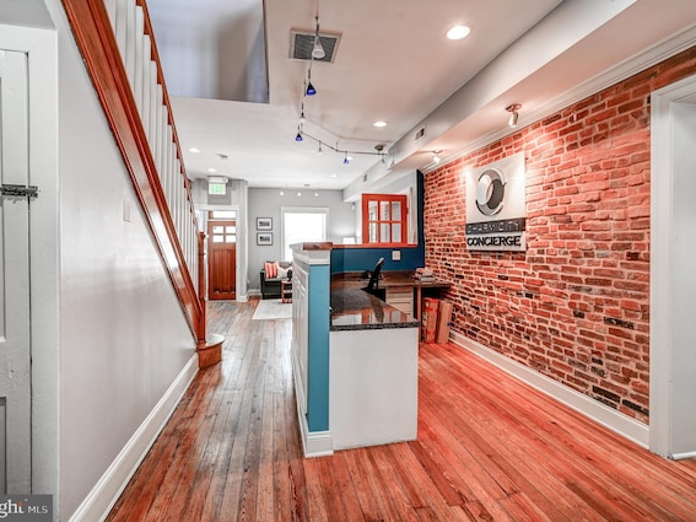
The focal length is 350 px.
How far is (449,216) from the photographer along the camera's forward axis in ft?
14.5

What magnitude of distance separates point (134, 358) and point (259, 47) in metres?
3.22

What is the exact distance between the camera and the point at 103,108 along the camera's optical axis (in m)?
1.69

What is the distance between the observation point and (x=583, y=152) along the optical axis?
2.47 metres

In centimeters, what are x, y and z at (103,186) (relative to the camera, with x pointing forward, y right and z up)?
(170, -114, 35)

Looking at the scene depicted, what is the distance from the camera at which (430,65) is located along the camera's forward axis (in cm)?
269

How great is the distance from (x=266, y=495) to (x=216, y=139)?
14.3 ft

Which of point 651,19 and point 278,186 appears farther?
point 278,186

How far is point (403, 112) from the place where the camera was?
3656 millimetres

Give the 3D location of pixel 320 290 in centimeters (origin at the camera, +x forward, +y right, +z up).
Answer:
(204, -15, -17)

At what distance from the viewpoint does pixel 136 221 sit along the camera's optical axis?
6.93 feet

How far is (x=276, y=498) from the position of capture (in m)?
1.70

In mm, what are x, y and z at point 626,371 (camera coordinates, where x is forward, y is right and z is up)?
(2164, 1766, -699)

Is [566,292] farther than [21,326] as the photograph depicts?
Yes

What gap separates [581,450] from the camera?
2.04 metres

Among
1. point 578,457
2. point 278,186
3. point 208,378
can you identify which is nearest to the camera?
point 578,457

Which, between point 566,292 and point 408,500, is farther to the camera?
point 566,292

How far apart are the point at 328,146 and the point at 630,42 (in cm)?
364

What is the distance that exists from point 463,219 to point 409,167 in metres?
1.30

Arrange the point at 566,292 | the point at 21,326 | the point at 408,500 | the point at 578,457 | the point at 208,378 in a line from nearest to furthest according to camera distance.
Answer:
the point at 21,326 → the point at 408,500 → the point at 578,457 → the point at 566,292 → the point at 208,378

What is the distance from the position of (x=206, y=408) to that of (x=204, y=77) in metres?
3.18

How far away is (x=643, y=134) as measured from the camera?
80.8 inches

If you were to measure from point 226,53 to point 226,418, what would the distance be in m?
3.47
